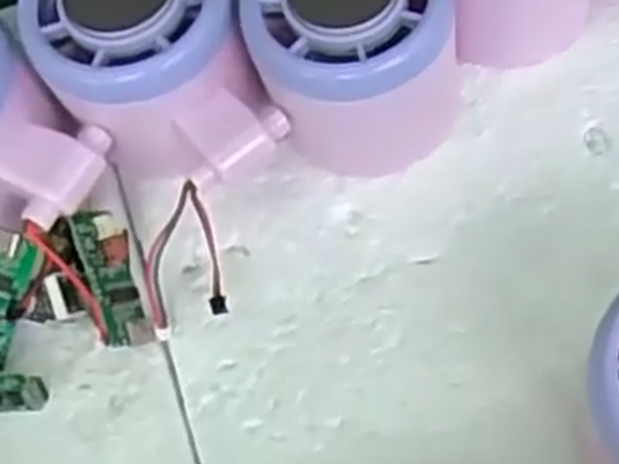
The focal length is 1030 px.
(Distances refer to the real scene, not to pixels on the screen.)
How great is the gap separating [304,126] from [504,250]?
0.073m

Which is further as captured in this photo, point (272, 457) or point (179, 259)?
point (179, 259)

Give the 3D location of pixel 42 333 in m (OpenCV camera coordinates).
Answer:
(-0.073, 0.028, 0.303)

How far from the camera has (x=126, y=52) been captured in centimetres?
27.5

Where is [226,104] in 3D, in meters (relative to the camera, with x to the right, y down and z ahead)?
(-0.022, -0.035, 0.285)

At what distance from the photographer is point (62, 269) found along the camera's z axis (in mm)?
289

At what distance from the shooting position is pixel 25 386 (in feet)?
0.949

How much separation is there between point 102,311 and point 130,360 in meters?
0.017

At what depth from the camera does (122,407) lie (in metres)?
0.290

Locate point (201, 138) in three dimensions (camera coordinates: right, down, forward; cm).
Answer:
(-2.9, -2.5, 28.4)

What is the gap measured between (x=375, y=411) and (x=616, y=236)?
83mm

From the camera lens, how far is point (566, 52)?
31.1 centimetres

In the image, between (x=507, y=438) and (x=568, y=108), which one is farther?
(x=568, y=108)

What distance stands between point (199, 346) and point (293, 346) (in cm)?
2.6

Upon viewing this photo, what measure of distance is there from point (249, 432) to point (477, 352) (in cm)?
6.4

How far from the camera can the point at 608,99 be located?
302 mm

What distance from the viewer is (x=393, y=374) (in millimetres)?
279

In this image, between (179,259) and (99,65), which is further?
(179,259)

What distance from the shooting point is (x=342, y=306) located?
291mm

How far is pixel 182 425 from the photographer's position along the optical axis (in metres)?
0.288
